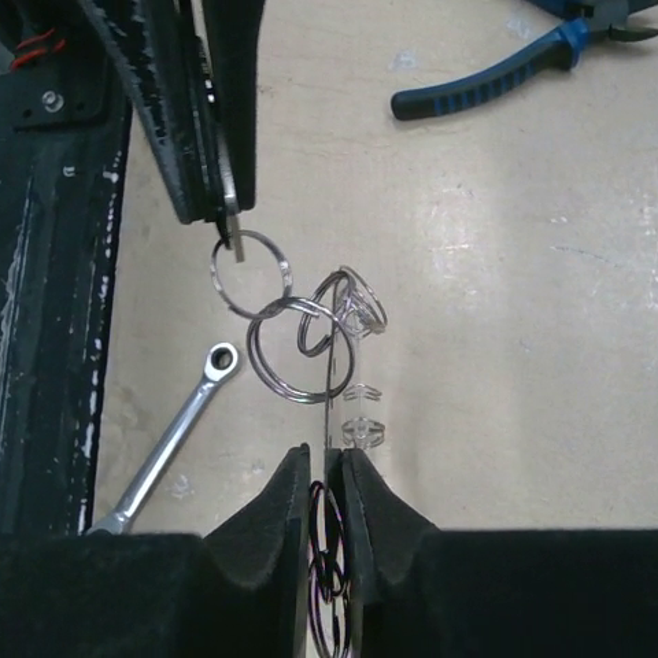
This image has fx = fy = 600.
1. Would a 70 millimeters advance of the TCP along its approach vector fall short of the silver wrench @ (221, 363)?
yes
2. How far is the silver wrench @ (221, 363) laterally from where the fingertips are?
left: 6.3 centimeters
